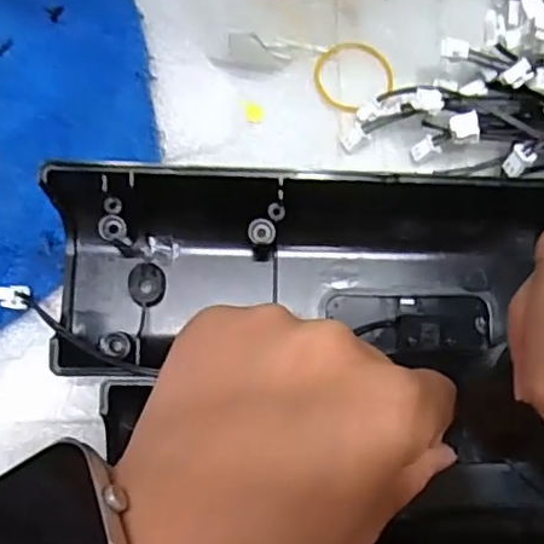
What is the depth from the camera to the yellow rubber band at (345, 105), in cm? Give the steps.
Edge pixels: (312, 78), (394, 78)
True span across the line of sight ≈ 3.2 cm
Apparent span = 394 − 312 = 82 px
Focal length ≈ 680 px
Distance from the camera = focal length × true span / apparent span = 680 × 3.2 / 82 = 26.5 cm
